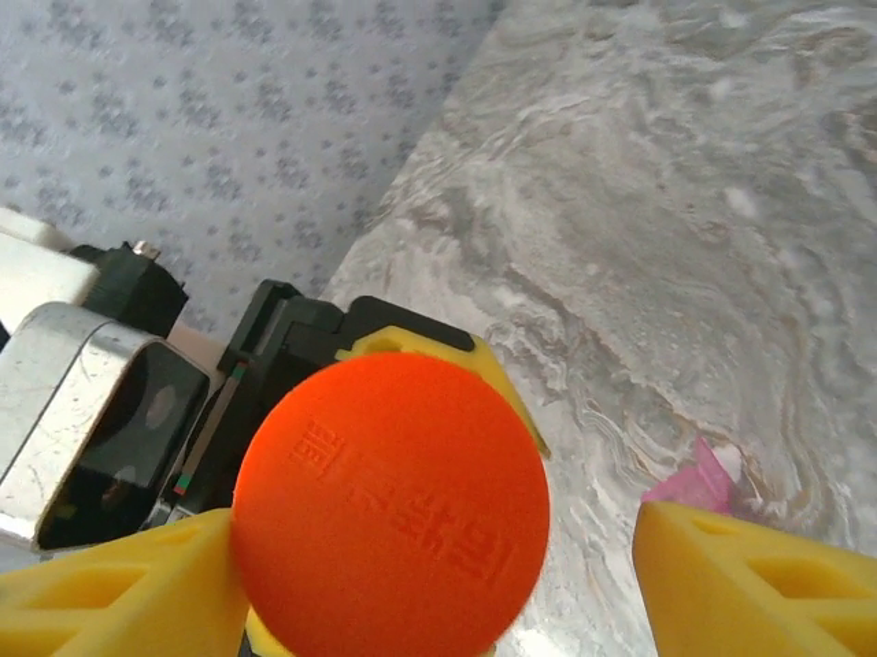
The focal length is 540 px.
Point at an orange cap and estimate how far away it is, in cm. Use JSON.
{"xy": [391, 505], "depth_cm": 8.1}
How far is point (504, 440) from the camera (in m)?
0.085
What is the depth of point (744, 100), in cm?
39.8
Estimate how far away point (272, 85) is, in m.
0.645
